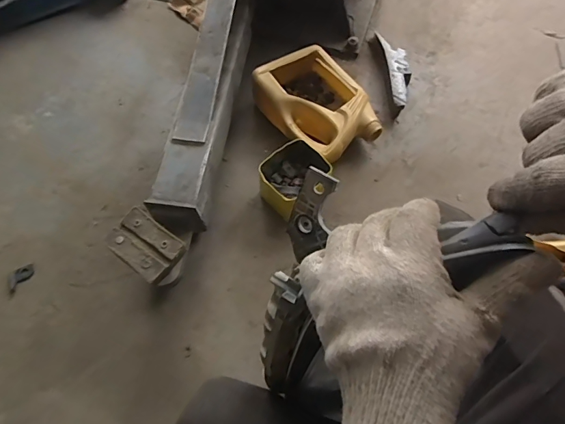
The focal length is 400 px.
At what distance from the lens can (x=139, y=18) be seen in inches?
45.77

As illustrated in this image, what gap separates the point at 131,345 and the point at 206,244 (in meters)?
0.242

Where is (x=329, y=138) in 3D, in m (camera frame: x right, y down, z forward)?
(0.108, -0.170, 0.929)

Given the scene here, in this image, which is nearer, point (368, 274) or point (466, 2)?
point (368, 274)

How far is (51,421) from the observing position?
683 mm

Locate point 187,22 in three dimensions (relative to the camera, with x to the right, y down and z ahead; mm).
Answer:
(-284, -562, 1178)

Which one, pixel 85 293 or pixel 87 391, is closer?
pixel 87 391

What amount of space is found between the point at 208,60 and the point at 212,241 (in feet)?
1.316

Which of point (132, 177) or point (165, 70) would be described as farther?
point (165, 70)

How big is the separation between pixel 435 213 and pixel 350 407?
0.127 m

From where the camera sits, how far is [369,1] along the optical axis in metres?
1.208

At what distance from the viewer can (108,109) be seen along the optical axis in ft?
3.327

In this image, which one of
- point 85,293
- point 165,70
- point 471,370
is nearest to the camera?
point 471,370

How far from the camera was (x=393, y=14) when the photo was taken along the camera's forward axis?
121.3 centimetres

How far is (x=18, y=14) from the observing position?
113.6 centimetres

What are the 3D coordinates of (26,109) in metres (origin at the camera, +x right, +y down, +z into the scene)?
(-0.680, -0.271, 1.031)

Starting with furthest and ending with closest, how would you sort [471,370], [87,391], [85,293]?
[85,293] → [87,391] → [471,370]

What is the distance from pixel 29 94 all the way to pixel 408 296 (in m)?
1.200

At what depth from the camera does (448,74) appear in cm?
107.8

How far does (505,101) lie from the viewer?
1046mm

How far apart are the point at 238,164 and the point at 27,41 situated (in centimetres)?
78.6

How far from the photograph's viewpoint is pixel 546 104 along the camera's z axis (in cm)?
22.0

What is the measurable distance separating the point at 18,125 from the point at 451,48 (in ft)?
3.840
